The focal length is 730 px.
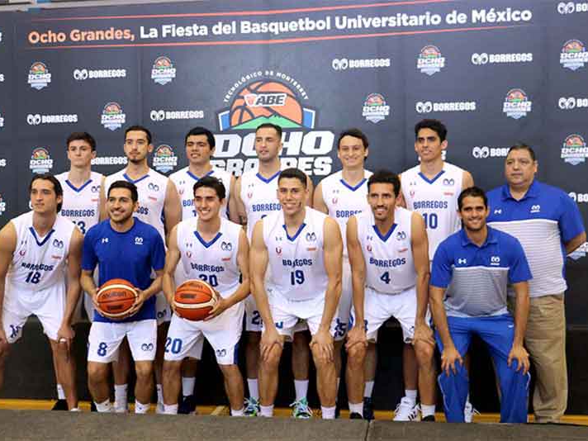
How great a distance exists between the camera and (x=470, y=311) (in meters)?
4.20

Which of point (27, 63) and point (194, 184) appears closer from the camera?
point (194, 184)

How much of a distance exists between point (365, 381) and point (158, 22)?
3.18m

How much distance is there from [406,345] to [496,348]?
1.98ft

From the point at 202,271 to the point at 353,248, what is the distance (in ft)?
3.05

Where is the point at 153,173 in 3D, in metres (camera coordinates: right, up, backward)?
(-0.98, 0.32, -5.03)

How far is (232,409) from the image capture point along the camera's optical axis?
4401mm

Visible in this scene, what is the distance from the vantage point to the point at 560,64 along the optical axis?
5226mm

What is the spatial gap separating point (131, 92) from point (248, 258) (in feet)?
6.80

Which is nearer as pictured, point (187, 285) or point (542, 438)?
point (542, 438)

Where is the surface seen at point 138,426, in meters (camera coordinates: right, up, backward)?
(-0.63, -0.83, -2.91)

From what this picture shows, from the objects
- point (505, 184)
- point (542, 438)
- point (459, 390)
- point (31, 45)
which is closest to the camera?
point (542, 438)

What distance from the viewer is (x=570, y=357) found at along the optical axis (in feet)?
16.3

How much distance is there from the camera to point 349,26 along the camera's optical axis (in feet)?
18.0

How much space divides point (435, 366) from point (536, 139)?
1.90 m

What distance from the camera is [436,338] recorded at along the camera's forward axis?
426 centimetres

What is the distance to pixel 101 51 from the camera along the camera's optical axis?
576 centimetres

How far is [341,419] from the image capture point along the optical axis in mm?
3033

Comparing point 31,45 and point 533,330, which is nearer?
point 533,330

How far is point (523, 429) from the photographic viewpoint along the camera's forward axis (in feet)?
9.32

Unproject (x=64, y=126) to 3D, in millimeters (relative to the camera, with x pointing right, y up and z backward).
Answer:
(-1830, 748, -5780)

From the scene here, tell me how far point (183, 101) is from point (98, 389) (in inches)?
93.0

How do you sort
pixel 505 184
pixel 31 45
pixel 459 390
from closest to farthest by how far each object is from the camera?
pixel 459 390 → pixel 505 184 → pixel 31 45
